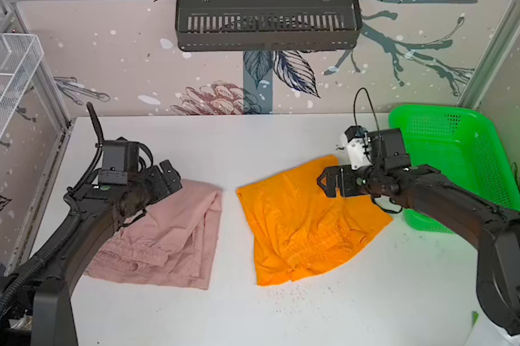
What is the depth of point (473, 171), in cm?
108.9
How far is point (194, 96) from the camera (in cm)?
122.1
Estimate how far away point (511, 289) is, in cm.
48.6
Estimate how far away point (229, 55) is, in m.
1.12
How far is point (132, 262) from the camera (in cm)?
91.9
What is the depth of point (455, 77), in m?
1.17
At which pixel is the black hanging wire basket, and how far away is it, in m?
(221, 23), 1.076 m
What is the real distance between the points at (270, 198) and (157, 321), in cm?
36.8
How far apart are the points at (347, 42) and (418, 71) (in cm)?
34.4
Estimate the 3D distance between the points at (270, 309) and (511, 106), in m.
0.77
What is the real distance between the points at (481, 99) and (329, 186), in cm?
62.9
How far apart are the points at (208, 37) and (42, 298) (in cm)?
65.5
